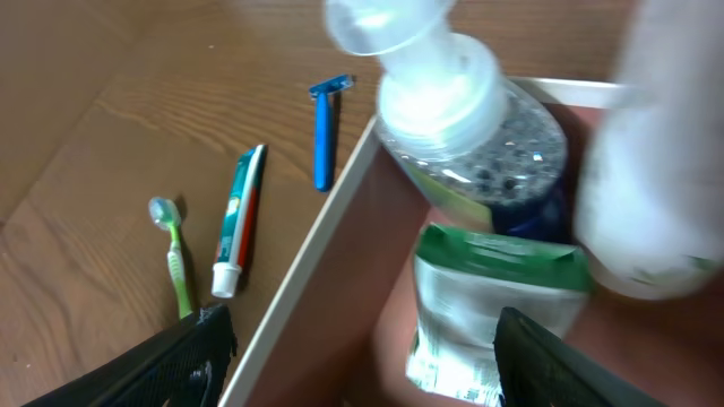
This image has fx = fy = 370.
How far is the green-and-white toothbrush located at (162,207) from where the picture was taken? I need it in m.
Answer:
0.365
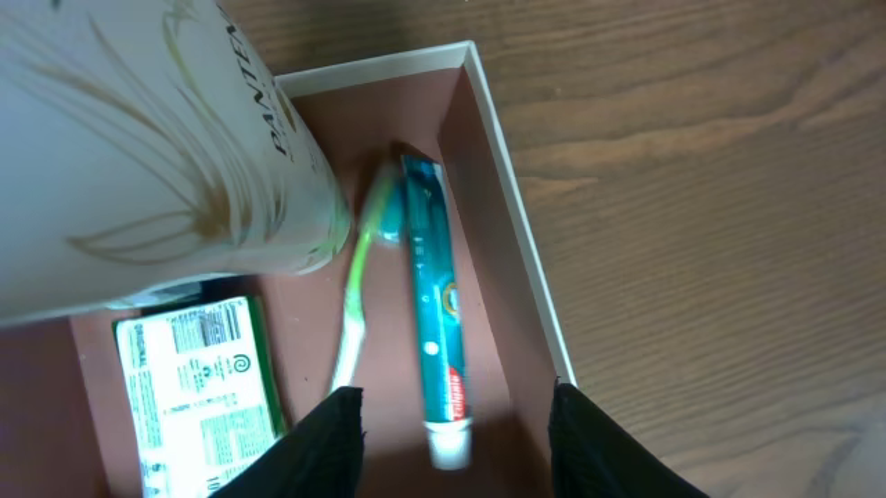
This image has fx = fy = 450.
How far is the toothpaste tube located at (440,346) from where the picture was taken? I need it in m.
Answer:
0.204
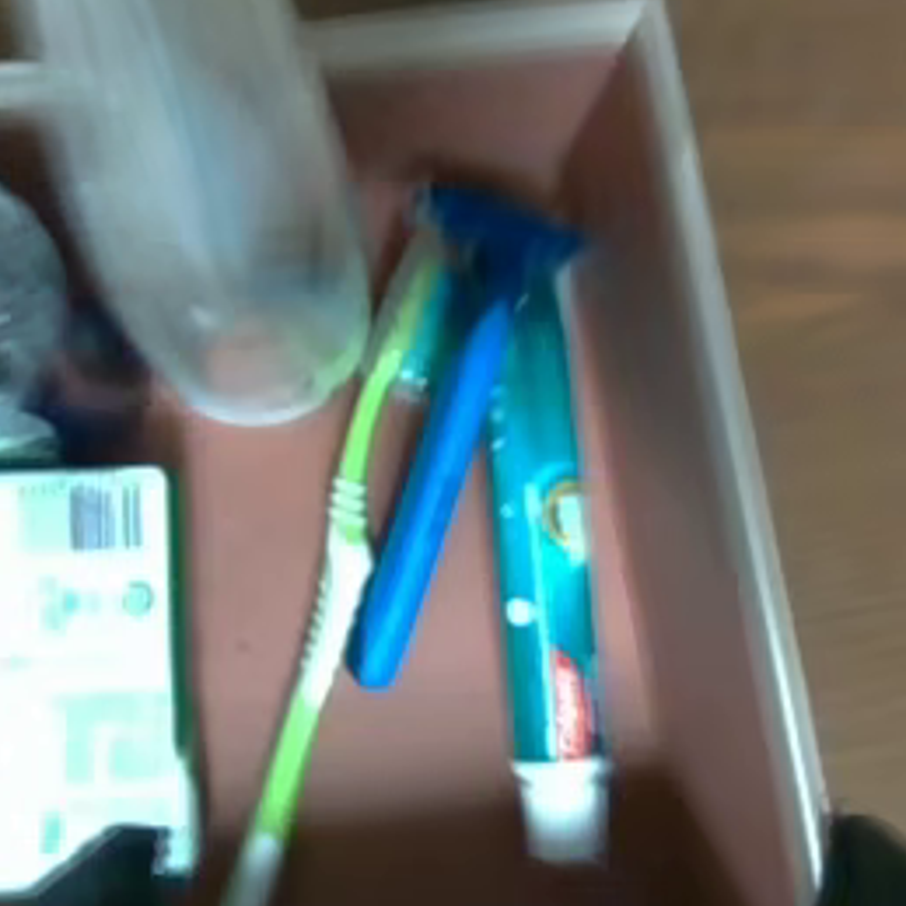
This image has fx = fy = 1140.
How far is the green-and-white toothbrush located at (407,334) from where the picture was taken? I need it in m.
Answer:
0.264
